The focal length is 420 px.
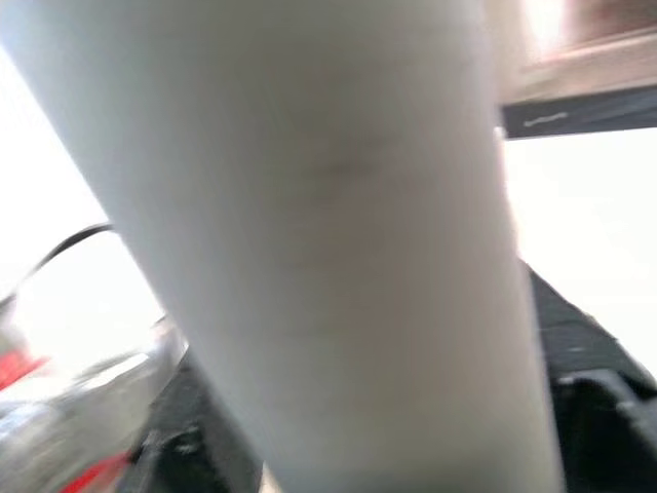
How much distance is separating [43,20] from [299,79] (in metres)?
0.025

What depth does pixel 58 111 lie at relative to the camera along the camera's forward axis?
48 millimetres

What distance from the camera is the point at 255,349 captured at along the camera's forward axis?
0.182 feet

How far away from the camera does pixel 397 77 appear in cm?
4.5

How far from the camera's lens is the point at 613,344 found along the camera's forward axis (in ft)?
0.206

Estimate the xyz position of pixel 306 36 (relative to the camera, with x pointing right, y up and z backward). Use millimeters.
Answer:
(-2, 20, -41)

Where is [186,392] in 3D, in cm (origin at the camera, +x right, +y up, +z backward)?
(-2.3, -2.5, -6.7)

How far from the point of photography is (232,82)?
41 millimetres

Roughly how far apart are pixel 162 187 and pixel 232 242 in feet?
0.033

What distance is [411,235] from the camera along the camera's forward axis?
0.050m

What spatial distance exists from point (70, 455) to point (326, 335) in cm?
23.4

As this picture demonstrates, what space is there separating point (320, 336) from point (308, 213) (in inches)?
0.64

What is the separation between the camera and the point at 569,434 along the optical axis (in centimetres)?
6.3

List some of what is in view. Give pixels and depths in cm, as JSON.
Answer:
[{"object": "leg", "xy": [309, 248], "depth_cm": 4.8}]

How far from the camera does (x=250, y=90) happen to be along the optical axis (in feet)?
0.136
